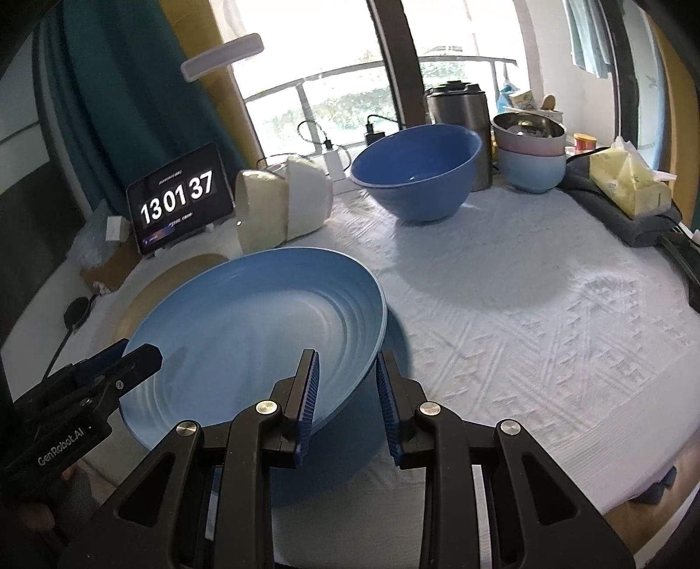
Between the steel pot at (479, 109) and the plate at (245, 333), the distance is 37.8cm.
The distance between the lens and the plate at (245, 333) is 18.9cm.
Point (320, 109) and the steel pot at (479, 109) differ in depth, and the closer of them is the steel pot at (479, 109).
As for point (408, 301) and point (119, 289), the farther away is point (119, 289).
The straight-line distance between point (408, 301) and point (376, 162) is 21.4cm.
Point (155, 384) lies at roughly 14.7cm from the camera.
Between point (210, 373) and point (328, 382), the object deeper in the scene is point (210, 373).
